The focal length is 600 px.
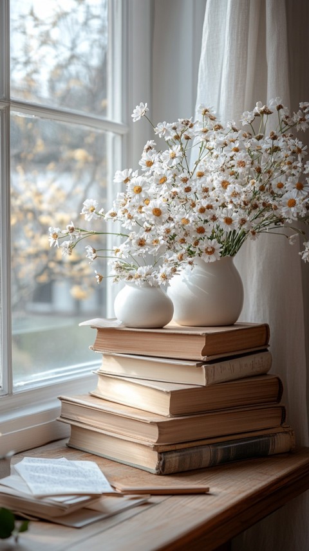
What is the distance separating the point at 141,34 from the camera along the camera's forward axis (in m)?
1.49

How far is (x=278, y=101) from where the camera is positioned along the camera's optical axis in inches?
46.4

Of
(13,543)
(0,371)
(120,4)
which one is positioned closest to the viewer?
(13,543)

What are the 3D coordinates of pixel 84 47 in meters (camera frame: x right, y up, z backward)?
(-0.16, 0.53, -1.41)

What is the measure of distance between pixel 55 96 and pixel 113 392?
2.15 feet

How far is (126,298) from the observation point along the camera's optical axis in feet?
3.88

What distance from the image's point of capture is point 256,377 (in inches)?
47.4

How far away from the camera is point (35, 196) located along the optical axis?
129 cm

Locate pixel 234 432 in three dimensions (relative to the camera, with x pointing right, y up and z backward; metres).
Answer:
(0.15, -0.30, -1.14)

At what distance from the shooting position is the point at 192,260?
3.70 feet

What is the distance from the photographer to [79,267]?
4.62ft

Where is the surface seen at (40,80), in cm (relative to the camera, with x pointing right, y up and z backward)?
(-24, 42, -129)

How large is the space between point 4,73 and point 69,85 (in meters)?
0.21

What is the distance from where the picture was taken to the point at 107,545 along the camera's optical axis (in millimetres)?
799

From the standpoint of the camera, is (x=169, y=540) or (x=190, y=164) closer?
(x=169, y=540)

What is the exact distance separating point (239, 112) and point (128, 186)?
343 mm

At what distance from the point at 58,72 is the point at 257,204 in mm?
548

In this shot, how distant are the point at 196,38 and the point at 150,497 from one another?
1066 mm

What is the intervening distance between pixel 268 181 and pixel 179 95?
0.45 meters

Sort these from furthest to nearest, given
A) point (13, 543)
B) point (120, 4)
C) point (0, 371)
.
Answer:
point (120, 4), point (0, 371), point (13, 543)

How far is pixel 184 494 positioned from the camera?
0.98m

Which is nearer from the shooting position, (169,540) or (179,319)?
(169,540)

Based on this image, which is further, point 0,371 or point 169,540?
point 0,371
